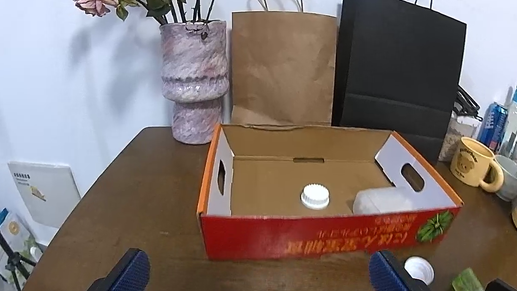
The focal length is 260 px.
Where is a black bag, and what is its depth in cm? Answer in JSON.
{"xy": [399, 70], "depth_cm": 39.9}
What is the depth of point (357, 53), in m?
0.39
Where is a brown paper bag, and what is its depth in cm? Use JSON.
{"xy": [283, 66], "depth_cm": 45.7}
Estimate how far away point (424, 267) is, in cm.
24.5
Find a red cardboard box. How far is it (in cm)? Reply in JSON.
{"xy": [327, 240], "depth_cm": 26.3}
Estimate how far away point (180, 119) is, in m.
0.48
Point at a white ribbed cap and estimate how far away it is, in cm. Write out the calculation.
Position in the image: (315, 196)
Endpoints: (300, 196), (329, 196)
Size in the image = 329 - 300 = 29 px
True size ≈ 4.1 cm
Distance = focal length * true size / size in the image = 260 * 4.1 / 29 = 36.8 cm
